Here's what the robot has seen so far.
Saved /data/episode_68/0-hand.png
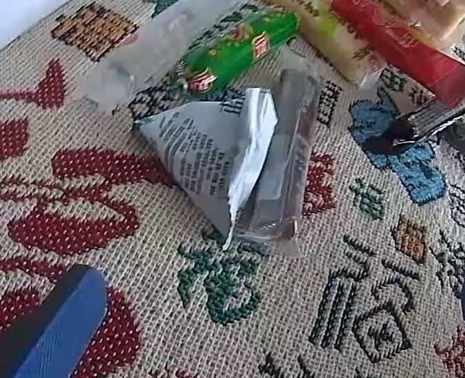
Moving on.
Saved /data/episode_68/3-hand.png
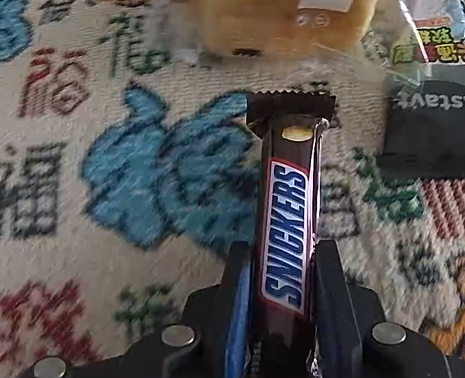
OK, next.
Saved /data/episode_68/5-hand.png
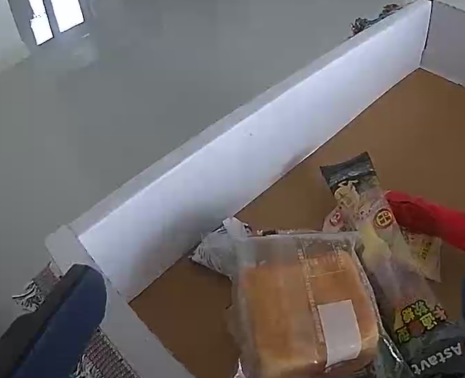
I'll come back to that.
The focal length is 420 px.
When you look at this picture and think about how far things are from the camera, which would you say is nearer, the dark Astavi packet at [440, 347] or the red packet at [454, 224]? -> The dark Astavi packet.
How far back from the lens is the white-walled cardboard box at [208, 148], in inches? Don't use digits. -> Eleven inches.
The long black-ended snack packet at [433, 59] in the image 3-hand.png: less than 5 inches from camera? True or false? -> False.
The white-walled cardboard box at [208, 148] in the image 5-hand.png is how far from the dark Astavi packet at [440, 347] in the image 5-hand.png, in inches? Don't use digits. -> Eight inches.
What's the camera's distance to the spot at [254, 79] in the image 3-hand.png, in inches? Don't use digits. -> Seven inches.
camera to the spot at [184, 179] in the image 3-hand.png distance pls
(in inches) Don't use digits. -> Six inches.
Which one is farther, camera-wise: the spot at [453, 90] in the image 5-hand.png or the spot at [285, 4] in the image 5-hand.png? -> The spot at [285, 4] in the image 5-hand.png.
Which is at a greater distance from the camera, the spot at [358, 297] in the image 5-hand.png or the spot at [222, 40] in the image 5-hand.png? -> The spot at [222, 40] in the image 5-hand.png.
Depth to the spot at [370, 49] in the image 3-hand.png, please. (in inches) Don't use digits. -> Six inches.
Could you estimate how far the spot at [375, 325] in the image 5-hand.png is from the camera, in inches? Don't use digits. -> Eight inches.
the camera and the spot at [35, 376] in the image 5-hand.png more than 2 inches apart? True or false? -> True.
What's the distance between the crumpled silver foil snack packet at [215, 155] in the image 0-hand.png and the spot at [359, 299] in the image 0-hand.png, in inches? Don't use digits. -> Three inches.
